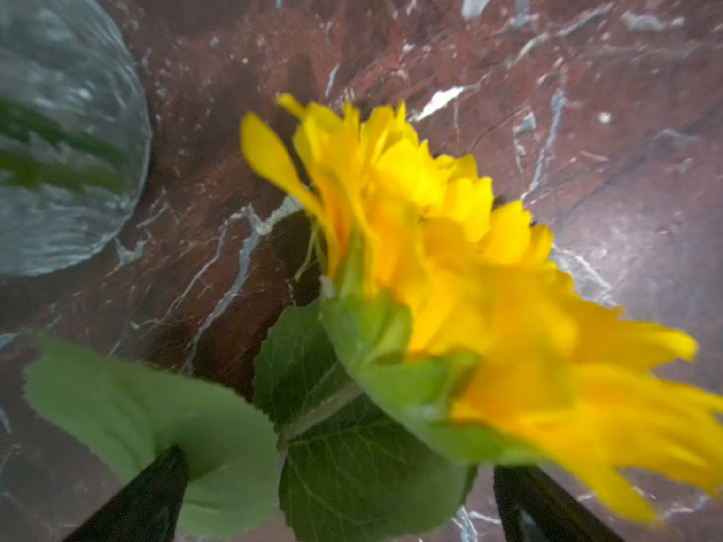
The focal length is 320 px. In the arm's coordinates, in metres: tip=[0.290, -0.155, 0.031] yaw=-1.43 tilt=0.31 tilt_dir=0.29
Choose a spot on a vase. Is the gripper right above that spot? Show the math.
Vase: at (11, 146)
Where the gripper would land: (341, 422)
Gap right in the image: about -0.063 m
Gap up in the image: about 0.080 m
Image right, in the arm's axes = (cos(yaw), sin(yaw)) = (cos(-1.43), sin(-1.43)) = (0.140, -0.990)
Image up, in the arm's axes = (-sin(yaw), cos(yaw)) = (0.990, 0.140)
Move = gap right * image right + gap up * image up = -0.063 * (0.140, -0.990) + 0.080 * (0.990, 0.140) = (0.070, 0.074) m
Goal = tip + move = (0.290, -0.155) + (0.070, 0.074) = (0.360, -0.081) m
Length of the move = sqrt(0.070^2 + 0.074^2) = 0.102 m
Lined up (within 0.02 m)? 0.102 >= 0.02, so no
